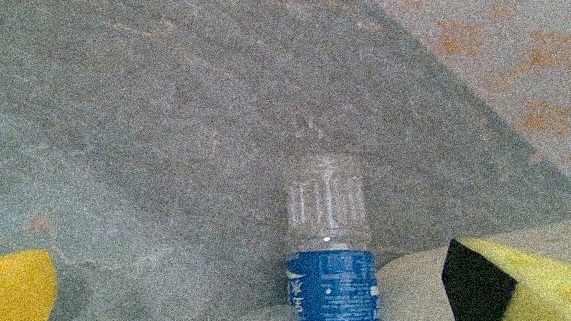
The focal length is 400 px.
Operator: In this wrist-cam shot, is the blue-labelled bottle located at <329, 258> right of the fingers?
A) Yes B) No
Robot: A)
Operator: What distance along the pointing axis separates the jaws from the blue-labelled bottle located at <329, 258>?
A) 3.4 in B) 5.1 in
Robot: B)
